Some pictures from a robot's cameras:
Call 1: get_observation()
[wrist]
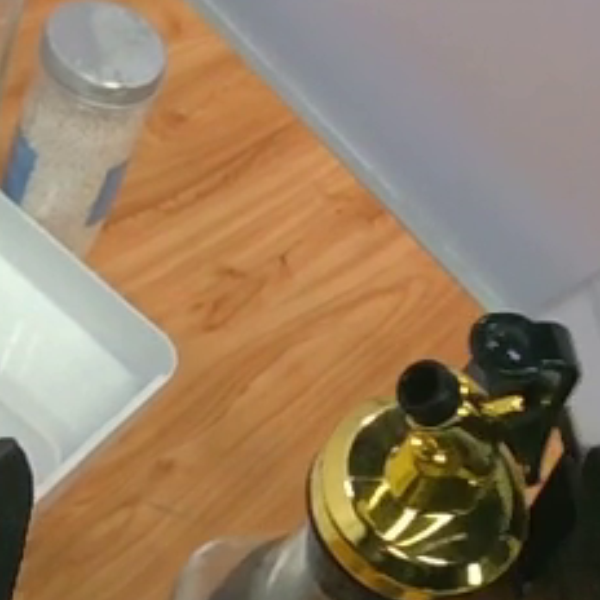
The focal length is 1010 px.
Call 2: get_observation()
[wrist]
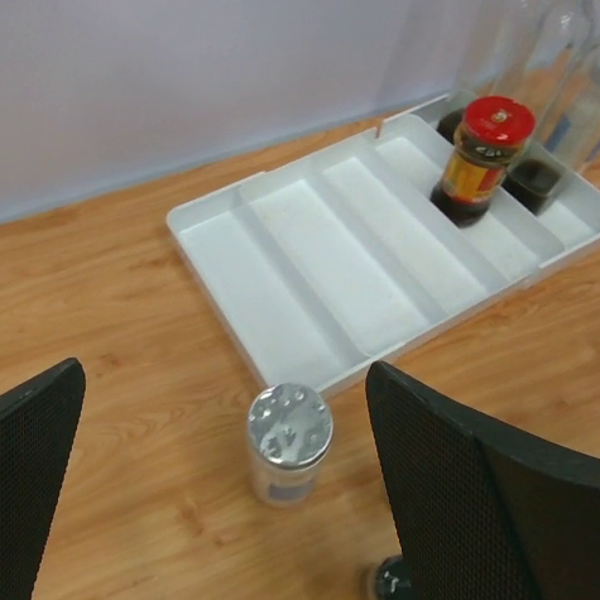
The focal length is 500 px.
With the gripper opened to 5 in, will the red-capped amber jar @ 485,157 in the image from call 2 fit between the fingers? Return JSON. {"answer": true}
